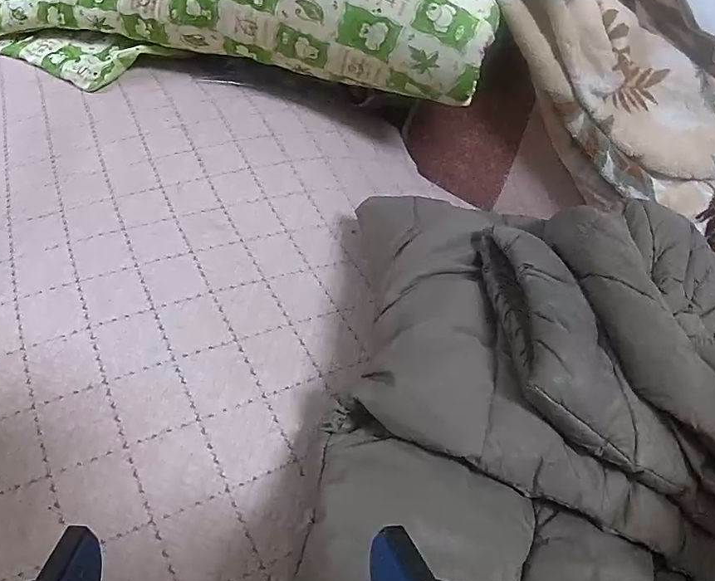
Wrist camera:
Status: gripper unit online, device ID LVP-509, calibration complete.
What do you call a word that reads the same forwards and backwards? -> A palindrome
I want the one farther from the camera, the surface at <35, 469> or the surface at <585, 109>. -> The surface at <585, 109>.
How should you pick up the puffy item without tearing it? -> Pinch a thick fold and lift gently.
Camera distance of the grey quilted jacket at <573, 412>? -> 0.209 metres.
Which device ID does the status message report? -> LVP-509
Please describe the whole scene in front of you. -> A puffy grey-brown quilted item lies folded on a pale pink surface stitched in a diamond pattern. Along the top is a green and white patterned cushion or bedding, and at the upper right is a cream fabric with a leaf design. Two dark gripper tips show at the bottom edge.
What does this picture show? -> It shows a grey-brown quilted item on a pale pink diamond-stitched surface, with patterned fabrics behind it.
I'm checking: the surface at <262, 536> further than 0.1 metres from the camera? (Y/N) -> Y.
